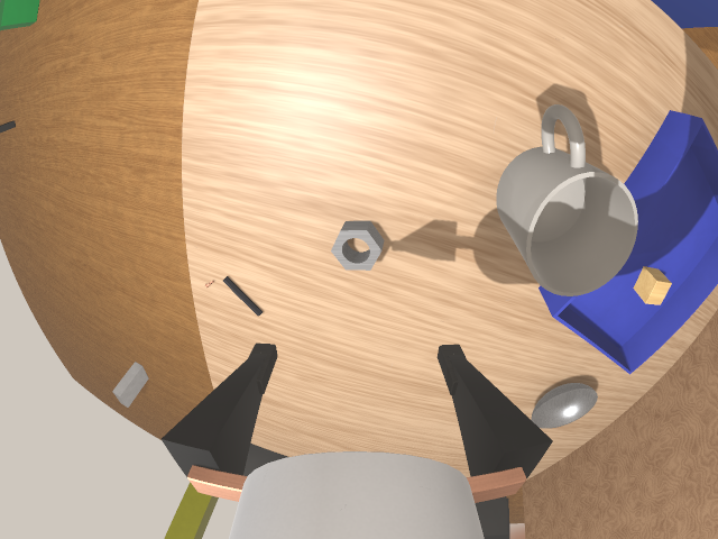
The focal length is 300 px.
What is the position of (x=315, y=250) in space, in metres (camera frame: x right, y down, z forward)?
(-0.041, -0.018, 0.284)

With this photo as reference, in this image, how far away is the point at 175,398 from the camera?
6.764 ft

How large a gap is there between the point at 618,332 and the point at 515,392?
16.3 cm

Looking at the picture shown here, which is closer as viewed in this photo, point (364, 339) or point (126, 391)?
point (364, 339)

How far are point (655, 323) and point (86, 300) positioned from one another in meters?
2.827

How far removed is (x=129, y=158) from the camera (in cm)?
94.1

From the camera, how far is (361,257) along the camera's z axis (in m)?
0.267

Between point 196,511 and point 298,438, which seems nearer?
point 298,438

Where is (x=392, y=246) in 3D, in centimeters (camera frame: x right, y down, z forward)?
(3.0, -2.1, 26.8)

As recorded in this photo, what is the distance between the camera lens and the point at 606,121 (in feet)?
0.547

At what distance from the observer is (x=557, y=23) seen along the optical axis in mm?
136

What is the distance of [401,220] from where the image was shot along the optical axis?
0.830ft

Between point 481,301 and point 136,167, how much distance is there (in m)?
1.333

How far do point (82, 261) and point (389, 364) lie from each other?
2.135 metres

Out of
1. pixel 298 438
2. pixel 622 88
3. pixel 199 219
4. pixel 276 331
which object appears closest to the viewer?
pixel 622 88

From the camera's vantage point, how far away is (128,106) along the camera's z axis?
0.813 m

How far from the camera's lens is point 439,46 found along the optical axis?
171 millimetres

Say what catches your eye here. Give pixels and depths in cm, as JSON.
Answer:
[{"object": "mug", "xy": [573, 219], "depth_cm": 21.5}, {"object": "nut", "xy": [355, 256], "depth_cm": 26.9}, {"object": "block", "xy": [652, 285], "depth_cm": 20.1}, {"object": "tray", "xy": [656, 248], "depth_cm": 20.4}, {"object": "bowl", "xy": [563, 405], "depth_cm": 34.9}]
